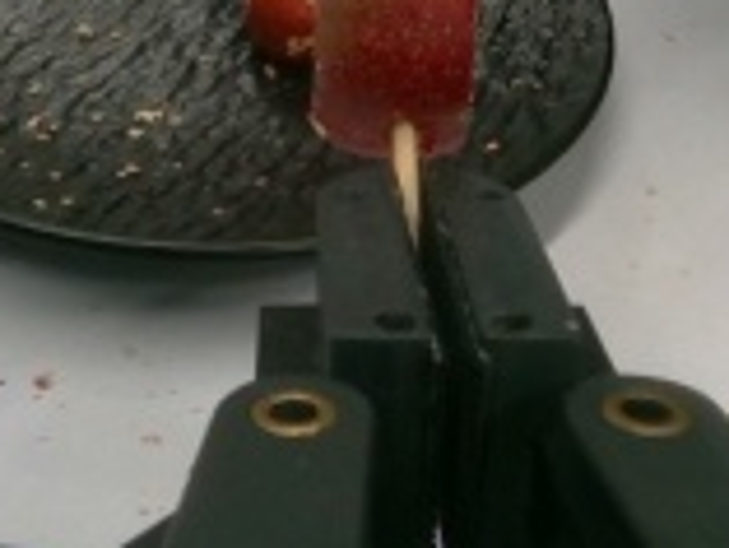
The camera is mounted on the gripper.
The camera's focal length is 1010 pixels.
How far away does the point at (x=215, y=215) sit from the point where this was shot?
~196 mm
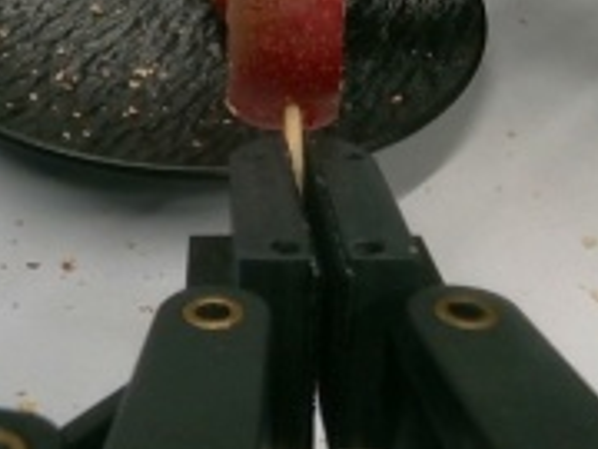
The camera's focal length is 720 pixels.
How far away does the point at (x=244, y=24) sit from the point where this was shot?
~103 mm
